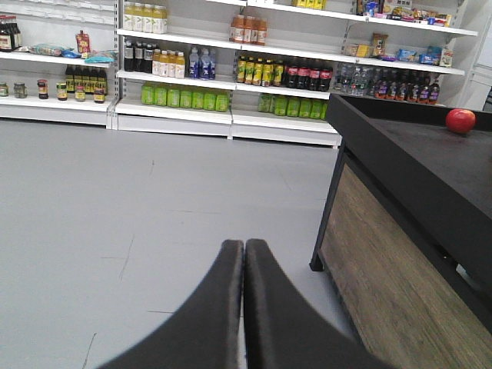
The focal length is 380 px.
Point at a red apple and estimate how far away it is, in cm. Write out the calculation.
Position in the image: (460, 119)
Edge pixels: (458, 132), (462, 109)
Apparent size = sqrt((462 - 458)^2 + (132 - 109)^2) = 23 px
True size ≈ 8.2 cm
Distance = focal length * true size / apparent size = 380 * 8.2 / 23 = 135.5 cm
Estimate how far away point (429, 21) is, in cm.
299.7
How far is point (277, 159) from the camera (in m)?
2.81
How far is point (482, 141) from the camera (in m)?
1.34
